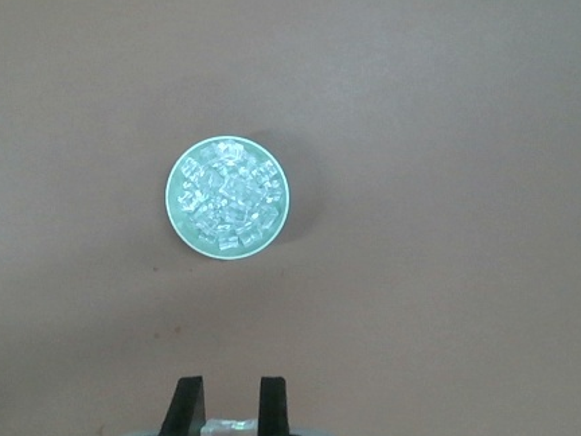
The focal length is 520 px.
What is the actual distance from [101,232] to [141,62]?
0.676ft

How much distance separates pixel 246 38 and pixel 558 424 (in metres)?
0.60

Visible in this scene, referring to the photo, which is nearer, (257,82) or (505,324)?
(257,82)

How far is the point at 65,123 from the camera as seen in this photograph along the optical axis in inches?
23.61

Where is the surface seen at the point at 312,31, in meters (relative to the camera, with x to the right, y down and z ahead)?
(0.024, -0.211, 0.589)

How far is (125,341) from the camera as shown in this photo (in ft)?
2.09

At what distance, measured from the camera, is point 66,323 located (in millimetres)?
632

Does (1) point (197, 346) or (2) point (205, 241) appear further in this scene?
(1) point (197, 346)

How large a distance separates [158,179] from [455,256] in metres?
0.36

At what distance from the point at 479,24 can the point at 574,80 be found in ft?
0.41

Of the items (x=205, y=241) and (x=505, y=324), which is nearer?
(x=205, y=241)

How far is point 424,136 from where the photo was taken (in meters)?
0.61

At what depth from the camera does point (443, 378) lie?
646mm

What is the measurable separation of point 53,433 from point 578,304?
67.3cm

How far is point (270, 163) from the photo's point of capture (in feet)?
1.86

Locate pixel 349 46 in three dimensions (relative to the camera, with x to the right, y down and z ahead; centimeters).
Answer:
(6.6, -19.4, 59.2)

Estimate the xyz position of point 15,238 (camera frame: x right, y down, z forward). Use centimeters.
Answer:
(-33.6, 2.5, 61.7)

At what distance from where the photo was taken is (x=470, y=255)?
0.62 m

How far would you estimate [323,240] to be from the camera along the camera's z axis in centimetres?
62.1

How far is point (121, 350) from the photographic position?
63.8 centimetres

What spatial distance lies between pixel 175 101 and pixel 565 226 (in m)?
0.48
